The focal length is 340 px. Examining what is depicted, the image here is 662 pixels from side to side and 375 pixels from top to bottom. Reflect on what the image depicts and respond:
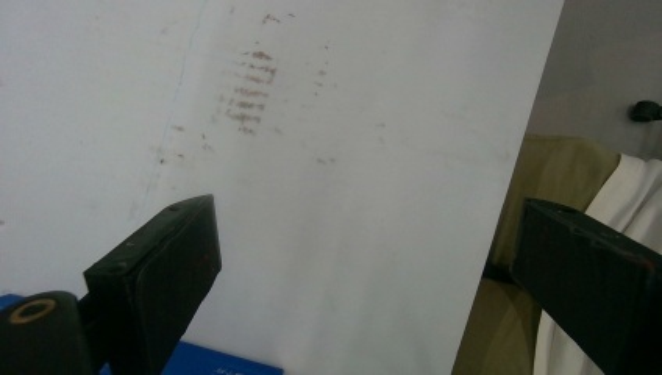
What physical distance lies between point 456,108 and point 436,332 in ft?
0.638

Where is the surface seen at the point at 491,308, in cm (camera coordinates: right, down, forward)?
(20.1, 15.1, 42.3)

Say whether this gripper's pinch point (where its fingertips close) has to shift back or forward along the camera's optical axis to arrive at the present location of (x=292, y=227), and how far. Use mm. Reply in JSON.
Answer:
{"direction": "forward", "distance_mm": 178}

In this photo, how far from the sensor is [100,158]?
29.2 centimetres

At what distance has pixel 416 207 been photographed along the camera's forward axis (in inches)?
11.52

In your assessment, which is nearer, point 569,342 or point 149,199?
point 149,199

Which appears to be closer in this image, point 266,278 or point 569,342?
point 266,278

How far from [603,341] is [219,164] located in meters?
0.275

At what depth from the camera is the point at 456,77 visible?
29.4cm

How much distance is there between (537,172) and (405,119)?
0.676ft

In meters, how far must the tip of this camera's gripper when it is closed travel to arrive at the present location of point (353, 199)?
0.179

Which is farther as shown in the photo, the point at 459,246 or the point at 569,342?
the point at 569,342

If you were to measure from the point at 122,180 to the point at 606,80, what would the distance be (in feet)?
3.916

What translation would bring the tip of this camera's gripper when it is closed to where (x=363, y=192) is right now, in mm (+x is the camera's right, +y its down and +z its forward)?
(18, -3, 179)

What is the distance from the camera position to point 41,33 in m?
0.293

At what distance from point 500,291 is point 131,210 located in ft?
1.414

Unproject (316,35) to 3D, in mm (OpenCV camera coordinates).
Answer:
(-13, -133, 294)

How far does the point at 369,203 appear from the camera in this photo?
0.958 feet

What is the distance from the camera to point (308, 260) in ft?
0.954

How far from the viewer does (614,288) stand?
0.207ft

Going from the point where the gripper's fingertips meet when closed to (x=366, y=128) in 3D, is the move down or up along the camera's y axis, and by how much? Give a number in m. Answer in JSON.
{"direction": "up", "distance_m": 0.058}

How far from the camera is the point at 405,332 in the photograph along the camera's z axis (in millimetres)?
291

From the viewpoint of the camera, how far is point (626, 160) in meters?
0.369

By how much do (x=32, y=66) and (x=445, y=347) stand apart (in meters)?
0.434

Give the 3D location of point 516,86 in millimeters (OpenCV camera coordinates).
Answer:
(162, -89, 295)
